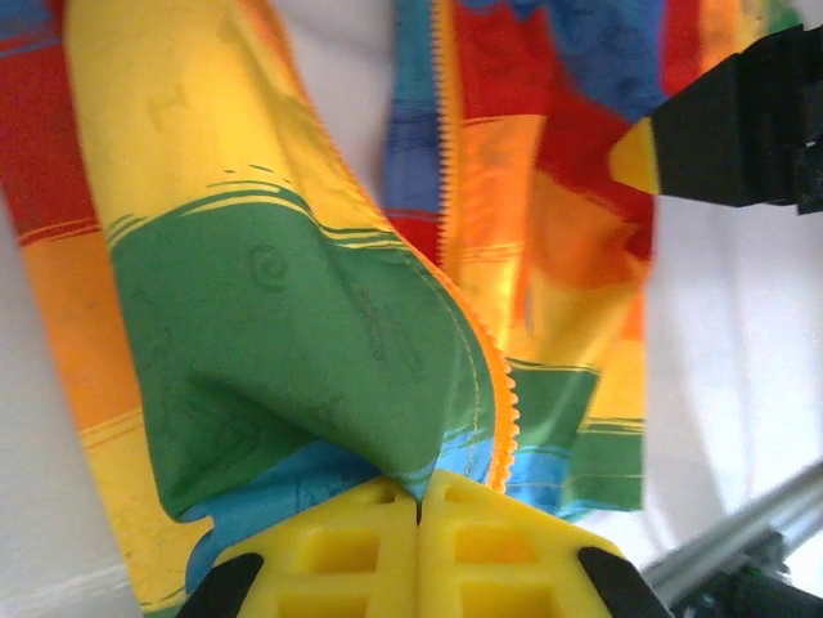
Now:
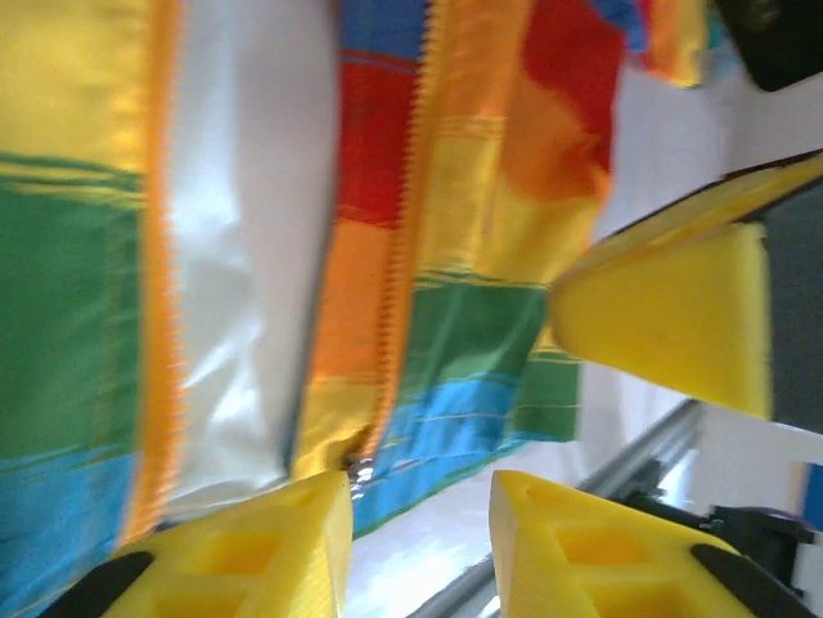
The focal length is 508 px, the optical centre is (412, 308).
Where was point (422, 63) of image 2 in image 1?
[442, 214]
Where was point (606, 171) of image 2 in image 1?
[643, 256]
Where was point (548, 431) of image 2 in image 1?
[612, 500]
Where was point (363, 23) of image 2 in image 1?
[397, 190]
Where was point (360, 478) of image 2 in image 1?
hidden
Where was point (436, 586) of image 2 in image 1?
out of view
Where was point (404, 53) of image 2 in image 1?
[429, 208]
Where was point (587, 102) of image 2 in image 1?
[622, 196]
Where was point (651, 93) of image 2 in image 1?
hidden
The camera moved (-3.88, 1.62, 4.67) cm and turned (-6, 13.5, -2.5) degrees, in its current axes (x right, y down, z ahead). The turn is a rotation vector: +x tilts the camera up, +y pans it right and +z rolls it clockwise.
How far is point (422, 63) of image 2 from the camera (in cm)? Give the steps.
Same point in image 1: (442, 214)
Lens distortion: small
Without the rotation = (442, 214) rotated by (6, -13.5, 2.5) degrees = (326, 155)
Disparity in x = 326 - 422 = -96 px
Pixels from centre = 326 - 412 = -86 px
Depth = (focal length × move right - pixels from centre × move ahead) / disparity = (508 × (-3.88) - (-86) × 4.67) / (-96) = (-1971.04 - (-401.62)) / (-96) = -1569.42 / (-96) = 16.3 cm
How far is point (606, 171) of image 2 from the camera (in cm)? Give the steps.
Same point in image 1: (643, 256)
Lens distortion: small
Without the rotation = (643, 256) rotated by (6, -13.5, 2.5) degrees = (515, 214)
Disparity in x = 515 - 606 = -91 px
Pixels from centre = 515 - 412 = 103 px
Depth = (focal length × move right - pixels from centre × move ahead) / disparity = (508 × (-3.88) - 103 × 4.67) / (-91) = (-1971.04 - 481.01) / (-91) = -2452.05 / (-91) = 26.9 cm
